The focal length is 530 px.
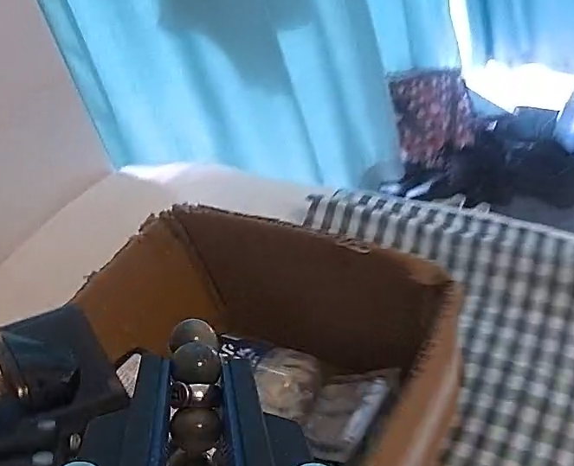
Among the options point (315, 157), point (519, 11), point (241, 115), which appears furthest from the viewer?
point (519, 11)

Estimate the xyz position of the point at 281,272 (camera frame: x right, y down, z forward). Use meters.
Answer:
(-0.003, 0.026, 0.351)

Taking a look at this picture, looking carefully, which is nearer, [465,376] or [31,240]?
[465,376]

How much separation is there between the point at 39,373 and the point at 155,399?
0.136 meters

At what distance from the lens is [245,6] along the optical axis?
3.008ft

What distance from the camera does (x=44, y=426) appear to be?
0.165 metres

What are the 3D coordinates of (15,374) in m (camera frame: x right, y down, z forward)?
(-0.113, 0.061, 0.199)

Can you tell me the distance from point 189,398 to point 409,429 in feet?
0.462

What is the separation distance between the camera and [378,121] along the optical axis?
4.530 feet

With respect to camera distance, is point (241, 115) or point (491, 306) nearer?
point (491, 306)

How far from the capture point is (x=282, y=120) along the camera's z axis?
1.055m

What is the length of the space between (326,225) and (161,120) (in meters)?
0.493

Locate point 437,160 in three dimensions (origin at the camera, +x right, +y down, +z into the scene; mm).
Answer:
(446, -209, 1519)

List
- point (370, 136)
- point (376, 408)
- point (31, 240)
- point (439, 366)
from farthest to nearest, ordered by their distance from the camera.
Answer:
point (370, 136) → point (31, 240) → point (376, 408) → point (439, 366)

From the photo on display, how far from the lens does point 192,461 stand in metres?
0.116

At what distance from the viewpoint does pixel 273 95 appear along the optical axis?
1.021 m

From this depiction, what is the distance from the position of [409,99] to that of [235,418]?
157.6cm

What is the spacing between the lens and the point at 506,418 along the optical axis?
0.336m

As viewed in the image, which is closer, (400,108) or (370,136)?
(370,136)

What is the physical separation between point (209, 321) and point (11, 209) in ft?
1.202

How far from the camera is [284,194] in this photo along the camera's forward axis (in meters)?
0.567

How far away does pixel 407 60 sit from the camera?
1.673 m

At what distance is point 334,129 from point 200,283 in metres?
0.910
